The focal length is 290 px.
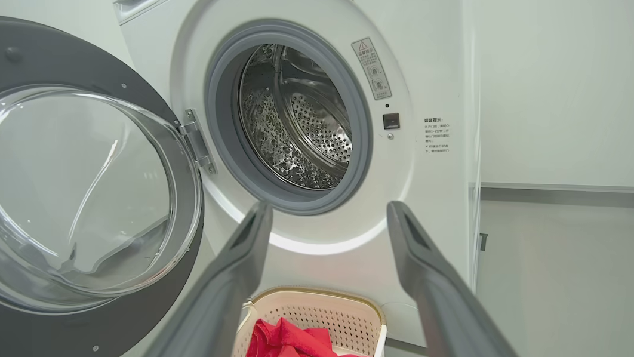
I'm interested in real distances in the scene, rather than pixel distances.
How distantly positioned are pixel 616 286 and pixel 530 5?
0.68 meters

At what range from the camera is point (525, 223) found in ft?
2.85

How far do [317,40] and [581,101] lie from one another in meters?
0.76

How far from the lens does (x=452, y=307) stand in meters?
0.07

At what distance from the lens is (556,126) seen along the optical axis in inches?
31.43

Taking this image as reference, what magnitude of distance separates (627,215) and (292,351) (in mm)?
987

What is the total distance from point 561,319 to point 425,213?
1.402 ft

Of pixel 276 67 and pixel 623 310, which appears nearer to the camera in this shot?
pixel 623 310

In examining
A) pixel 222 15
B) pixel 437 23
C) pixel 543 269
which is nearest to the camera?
pixel 437 23

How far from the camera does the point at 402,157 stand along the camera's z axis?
0.43m

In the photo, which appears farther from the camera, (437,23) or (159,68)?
(159,68)

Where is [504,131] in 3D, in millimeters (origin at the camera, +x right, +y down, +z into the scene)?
(547, -139, 864)

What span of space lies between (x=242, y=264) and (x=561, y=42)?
95.8 centimetres

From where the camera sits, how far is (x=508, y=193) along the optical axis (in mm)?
1053

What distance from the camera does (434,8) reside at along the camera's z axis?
32.9cm

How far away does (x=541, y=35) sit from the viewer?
0.73 metres

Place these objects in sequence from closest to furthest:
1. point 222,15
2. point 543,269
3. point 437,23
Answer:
point 437,23
point 222,15
point 543,269

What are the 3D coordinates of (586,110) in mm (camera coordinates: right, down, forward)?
(698, -177, 751)

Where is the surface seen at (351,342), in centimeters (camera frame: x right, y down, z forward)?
(6.8, 33.0, 55.7)

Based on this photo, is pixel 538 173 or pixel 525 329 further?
pixel 538 173

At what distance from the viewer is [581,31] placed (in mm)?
693

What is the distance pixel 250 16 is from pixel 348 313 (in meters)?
0.53

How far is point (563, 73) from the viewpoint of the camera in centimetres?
74.4
